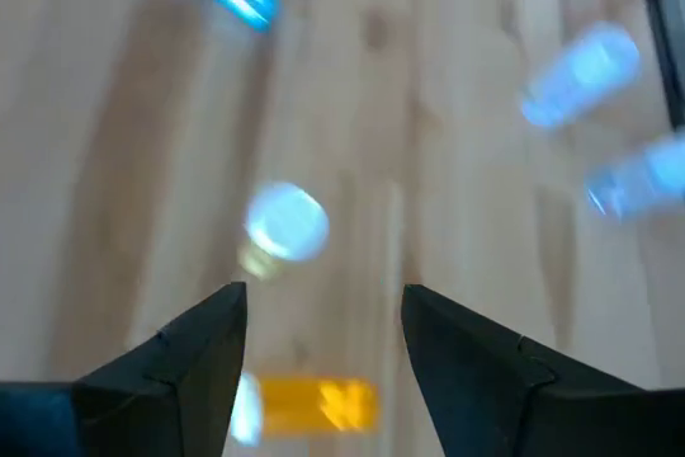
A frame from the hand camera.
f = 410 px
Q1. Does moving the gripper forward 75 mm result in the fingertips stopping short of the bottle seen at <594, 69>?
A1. yes

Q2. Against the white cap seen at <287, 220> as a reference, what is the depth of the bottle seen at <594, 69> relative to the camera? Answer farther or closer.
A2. farther

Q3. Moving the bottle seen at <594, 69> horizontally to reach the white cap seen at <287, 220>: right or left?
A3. left

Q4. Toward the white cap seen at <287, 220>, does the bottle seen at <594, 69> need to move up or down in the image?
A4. down

